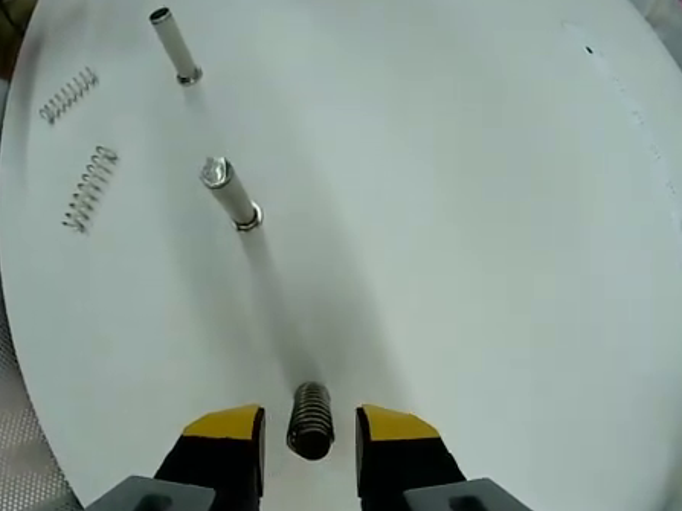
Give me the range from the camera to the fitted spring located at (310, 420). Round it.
4 in
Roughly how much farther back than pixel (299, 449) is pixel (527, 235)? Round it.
3 in
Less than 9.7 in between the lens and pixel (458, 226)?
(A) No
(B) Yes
(B) Yes
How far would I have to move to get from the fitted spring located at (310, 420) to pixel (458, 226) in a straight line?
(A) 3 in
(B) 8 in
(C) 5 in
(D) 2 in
(C) 5 in
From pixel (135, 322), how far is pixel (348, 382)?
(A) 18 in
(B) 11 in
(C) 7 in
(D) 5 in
(D) 5 in
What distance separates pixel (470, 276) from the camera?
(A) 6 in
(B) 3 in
(A) 6 in
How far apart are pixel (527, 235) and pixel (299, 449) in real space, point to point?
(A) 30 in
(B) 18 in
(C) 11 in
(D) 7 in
(D) 7 in
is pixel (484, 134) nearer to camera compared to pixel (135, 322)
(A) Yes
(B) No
(B) No
